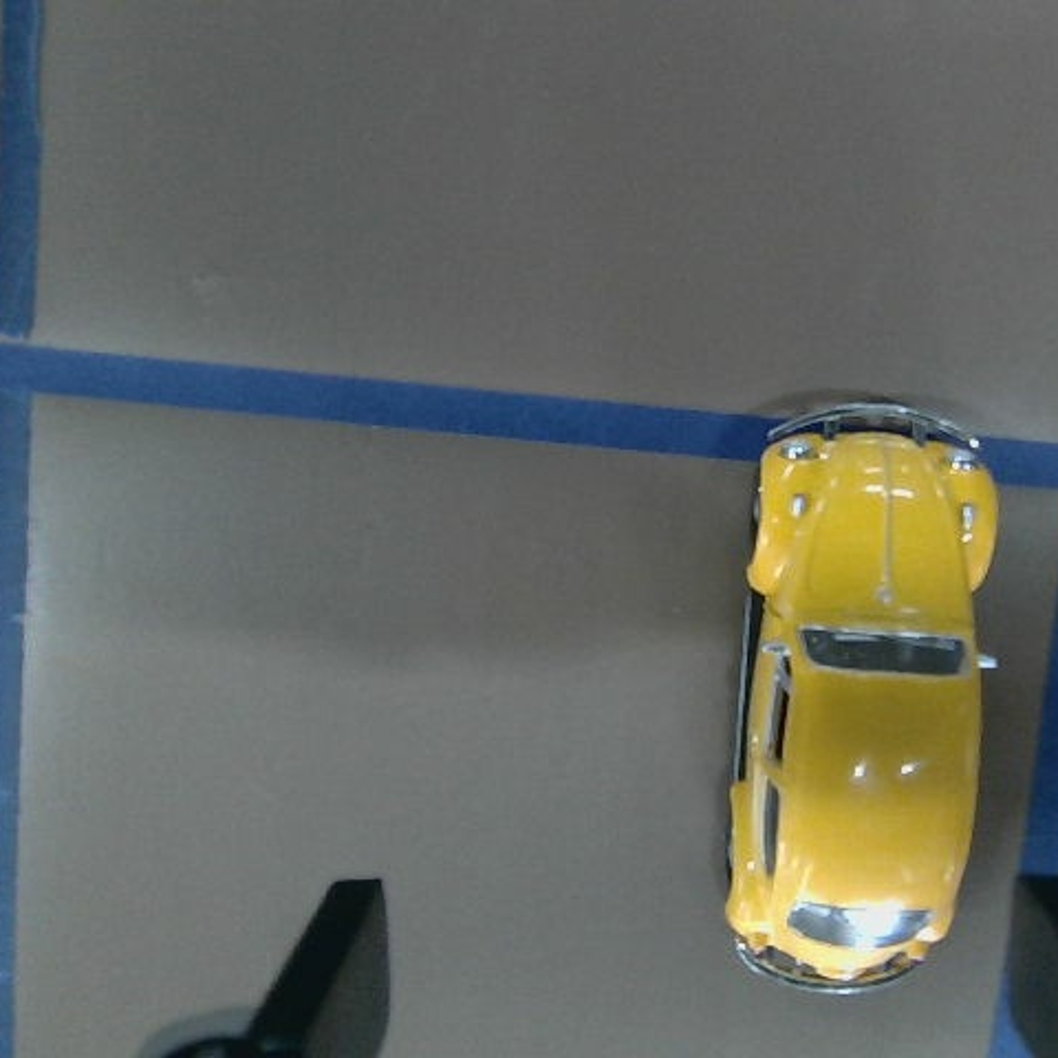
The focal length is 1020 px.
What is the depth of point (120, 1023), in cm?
23.9
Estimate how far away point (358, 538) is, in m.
0.23
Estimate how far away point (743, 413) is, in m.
0.22
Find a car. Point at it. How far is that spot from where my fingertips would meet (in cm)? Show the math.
Where the fingertips would meet: pixel (704, 899), depth: about 16.0 cm
Car: pixel (856, 748), depth: about 18.9 cm
Ahead = object depth - fingertip depth = 18.9 - 16.0 = 2.9 cm
Right of the fingertips: about 3.0 cm
Down from the fingertips: about -1.8 cm
Straight-line distance = sqrt(ahead^2 + right^2 + down^2) = sqrt(2.9^2 + 3.0^2 + (-1.8)^2) = 4.5 cm
